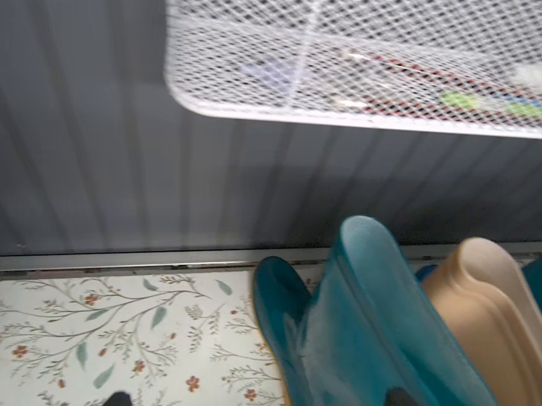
Input: The spot at x=124, y=165 is how far from the camera?
Output: 39.1 centimeters
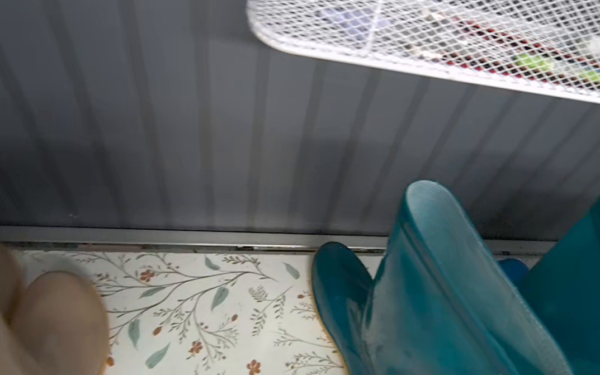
Input: The spot at x=387, y=3 is how far from the camera?
Output: 19.5 centimeters
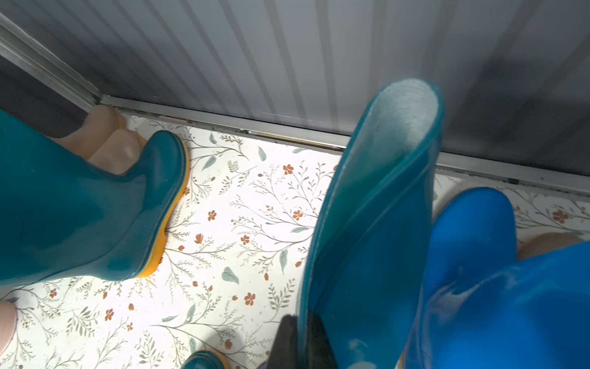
Input: The spot at x=212, y=28 is how far from the camera?
Output: 31.8 centimeters
